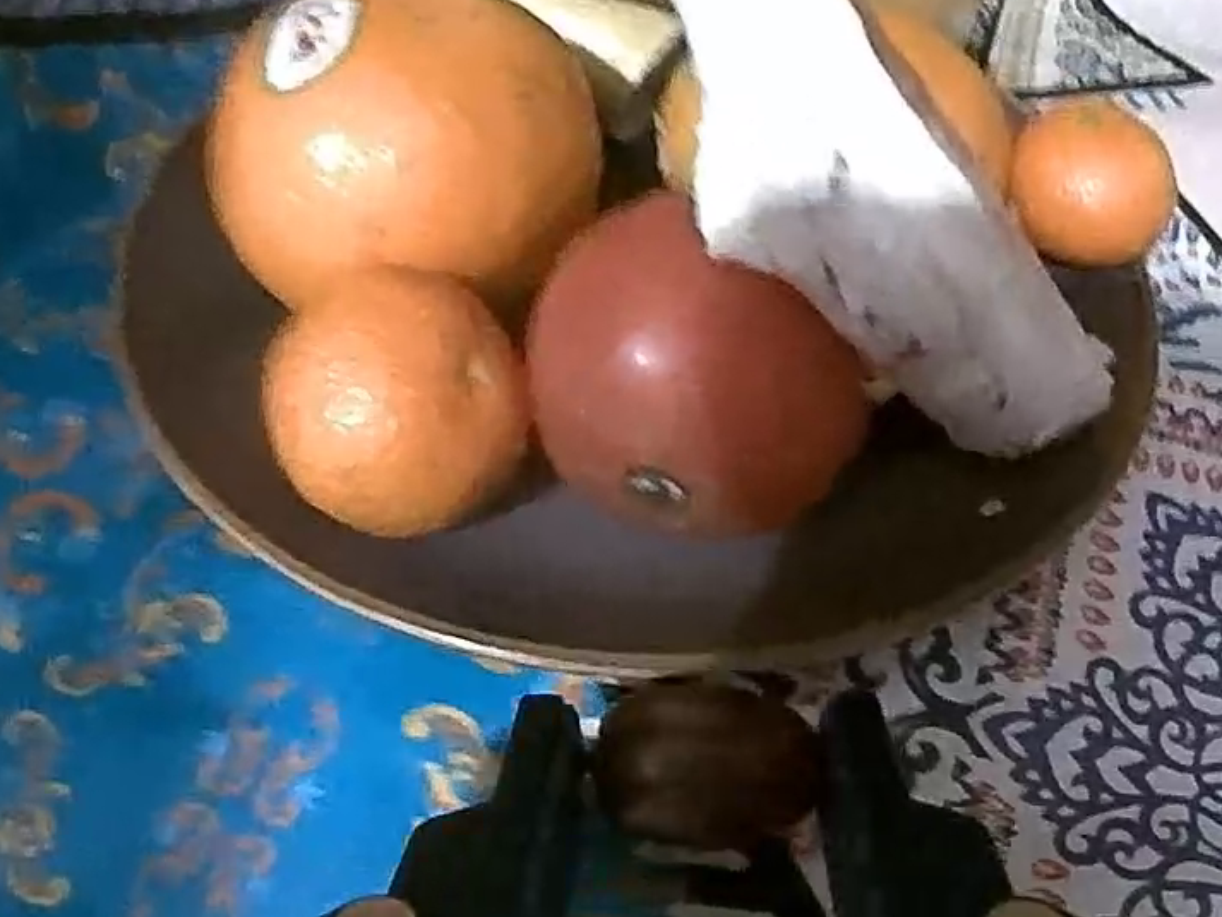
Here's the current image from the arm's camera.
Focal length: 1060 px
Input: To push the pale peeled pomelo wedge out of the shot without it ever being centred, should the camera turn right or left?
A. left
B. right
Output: A.
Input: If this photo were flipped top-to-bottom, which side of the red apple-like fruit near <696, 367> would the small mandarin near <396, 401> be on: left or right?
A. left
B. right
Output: A.
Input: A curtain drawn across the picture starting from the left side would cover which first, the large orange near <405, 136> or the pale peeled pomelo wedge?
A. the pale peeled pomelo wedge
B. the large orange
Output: B.
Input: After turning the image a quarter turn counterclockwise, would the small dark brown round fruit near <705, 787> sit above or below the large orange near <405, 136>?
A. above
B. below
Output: A.
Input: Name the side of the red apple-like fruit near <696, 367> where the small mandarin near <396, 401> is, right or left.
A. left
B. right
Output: A.
